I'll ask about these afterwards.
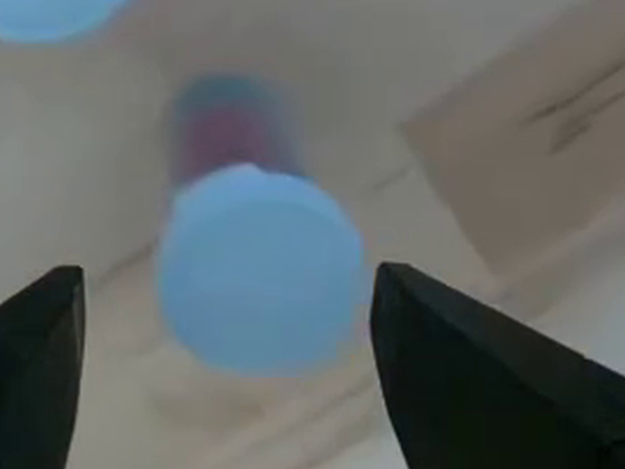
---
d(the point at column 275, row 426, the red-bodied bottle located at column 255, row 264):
9 centimetres
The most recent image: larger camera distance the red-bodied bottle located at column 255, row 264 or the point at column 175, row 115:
the point at column 175, row 115
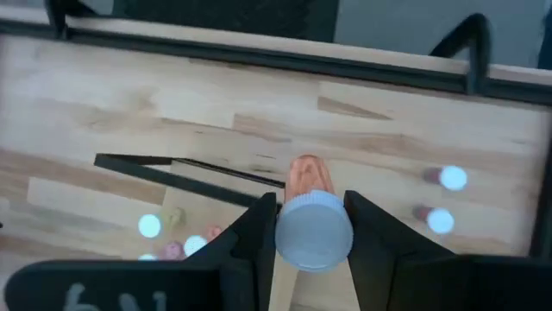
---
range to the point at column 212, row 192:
37 centimetres
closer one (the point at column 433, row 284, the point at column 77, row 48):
the point at column 433, row 284
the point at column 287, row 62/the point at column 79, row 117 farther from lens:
the point at column 79, row 117
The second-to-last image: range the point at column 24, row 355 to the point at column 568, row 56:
12 centimetres
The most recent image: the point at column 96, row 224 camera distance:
45 centimetres
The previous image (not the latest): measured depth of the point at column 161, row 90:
14 centimetres
